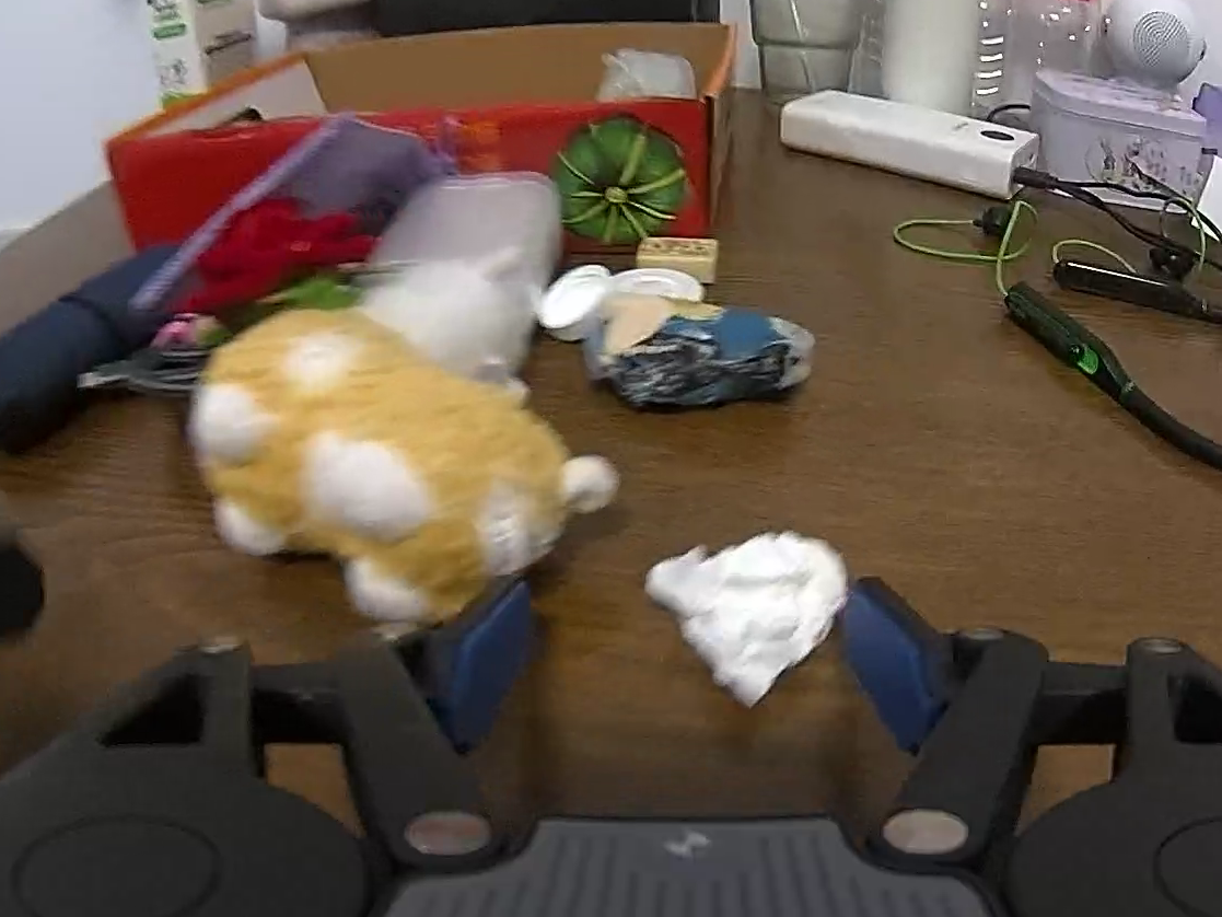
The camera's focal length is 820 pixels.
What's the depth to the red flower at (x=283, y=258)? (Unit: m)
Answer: 0.199 meters
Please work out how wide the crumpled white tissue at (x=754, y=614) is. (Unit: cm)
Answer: 3.9 centimeters
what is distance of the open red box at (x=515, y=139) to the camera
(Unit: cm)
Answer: 33.1 centimeters
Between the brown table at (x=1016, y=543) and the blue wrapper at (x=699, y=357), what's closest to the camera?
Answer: the brown table
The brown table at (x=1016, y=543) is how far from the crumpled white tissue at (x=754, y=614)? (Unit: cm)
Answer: 8.6 centimeters
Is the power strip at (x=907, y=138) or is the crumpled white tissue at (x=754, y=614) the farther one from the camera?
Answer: the power strip
